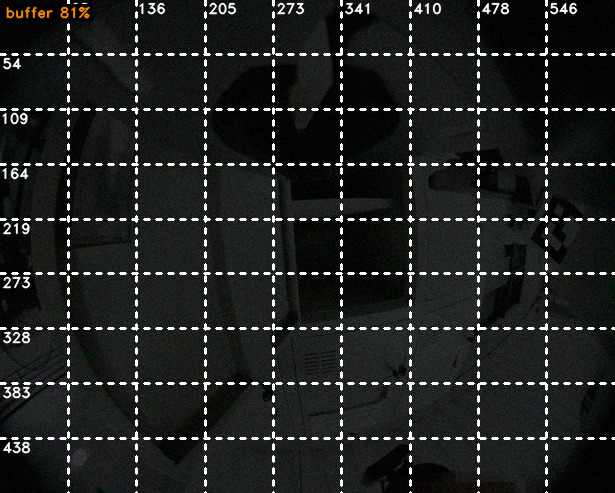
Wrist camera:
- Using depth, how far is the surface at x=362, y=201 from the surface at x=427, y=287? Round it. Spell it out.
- twenty-three centimetres
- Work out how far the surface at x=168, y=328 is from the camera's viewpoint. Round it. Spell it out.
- six centimetres
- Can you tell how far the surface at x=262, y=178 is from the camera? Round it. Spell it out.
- eighteen centimetres
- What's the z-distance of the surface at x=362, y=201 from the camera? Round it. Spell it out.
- thirty centimetres
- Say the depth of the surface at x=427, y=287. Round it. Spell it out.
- twenty-seven centimetres
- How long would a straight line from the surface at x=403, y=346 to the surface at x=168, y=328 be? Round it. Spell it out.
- forty centimetres
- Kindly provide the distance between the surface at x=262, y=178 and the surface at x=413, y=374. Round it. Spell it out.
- fifty-five centimetres
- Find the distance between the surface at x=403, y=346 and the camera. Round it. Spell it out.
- twenty-seven centimetres
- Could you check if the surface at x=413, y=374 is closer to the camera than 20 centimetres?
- no
